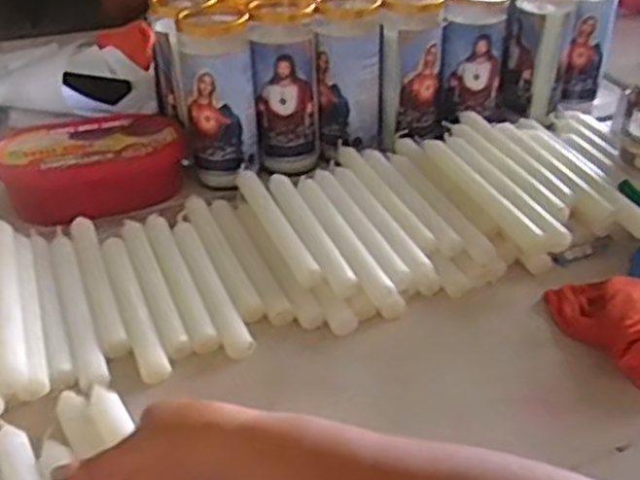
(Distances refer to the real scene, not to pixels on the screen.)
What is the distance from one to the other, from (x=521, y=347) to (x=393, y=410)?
121 mm

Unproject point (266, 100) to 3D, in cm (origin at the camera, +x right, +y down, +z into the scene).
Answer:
(-5.9, -15.3, 82.7)

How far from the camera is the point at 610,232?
2.367 ft

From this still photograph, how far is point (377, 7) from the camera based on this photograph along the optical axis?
0.815 m

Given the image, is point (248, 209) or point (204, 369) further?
point (248, 209)

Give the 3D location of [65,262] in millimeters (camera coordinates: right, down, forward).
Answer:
(-231, 21, 696)

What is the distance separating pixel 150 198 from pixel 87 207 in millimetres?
63

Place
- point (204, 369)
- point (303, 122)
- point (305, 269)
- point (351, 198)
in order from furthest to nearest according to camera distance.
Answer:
1. point (303, 122)
2. point (351, 198)
3. point (305, 269)
4. point (204, 369)

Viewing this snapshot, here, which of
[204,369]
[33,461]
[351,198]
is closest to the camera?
[33,461]

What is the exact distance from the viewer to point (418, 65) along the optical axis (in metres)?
0.844

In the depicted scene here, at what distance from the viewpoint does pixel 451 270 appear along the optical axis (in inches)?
26.69

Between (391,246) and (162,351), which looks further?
(391,246)

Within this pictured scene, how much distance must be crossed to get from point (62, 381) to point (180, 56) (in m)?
0.379

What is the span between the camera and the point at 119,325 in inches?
24.33

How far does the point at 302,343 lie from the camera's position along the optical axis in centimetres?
61.8

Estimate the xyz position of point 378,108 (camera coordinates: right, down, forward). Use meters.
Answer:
(0.069, -0.153, 0.866)

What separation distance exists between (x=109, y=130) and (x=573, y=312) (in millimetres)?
538

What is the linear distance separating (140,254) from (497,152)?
1.255 feet

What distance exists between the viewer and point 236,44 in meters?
0.790

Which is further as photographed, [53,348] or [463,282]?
[463,282]

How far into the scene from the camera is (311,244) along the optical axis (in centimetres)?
68.2

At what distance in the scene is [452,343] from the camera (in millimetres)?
618

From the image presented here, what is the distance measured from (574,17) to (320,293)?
53.0cm
